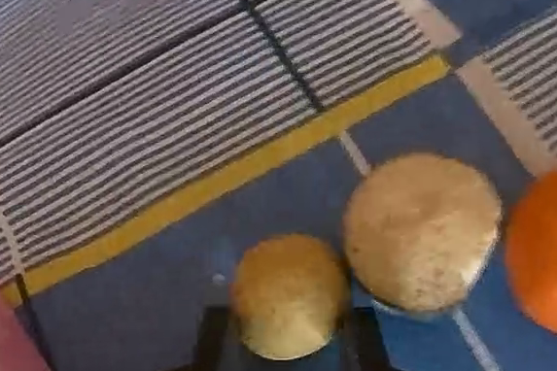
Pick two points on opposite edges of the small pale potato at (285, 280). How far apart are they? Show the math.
Real span ≈ 2.6 cm
Opposite edges: (273, 237), (307, 355)
Span in the image = √((307 - 273)² + (355 - 237)²) = 123 px
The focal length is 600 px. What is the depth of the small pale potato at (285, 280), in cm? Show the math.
Distance = focal length × real span / span in the image = 600 × 2.6 / 123 = 12.7 cm
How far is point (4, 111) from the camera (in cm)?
17.5
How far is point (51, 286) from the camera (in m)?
0.15
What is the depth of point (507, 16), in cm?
15.8
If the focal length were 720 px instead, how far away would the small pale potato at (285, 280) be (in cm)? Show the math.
Distance = focal length × real span / span in the image = 720 × 2.6 / 123 = 15.2 cm
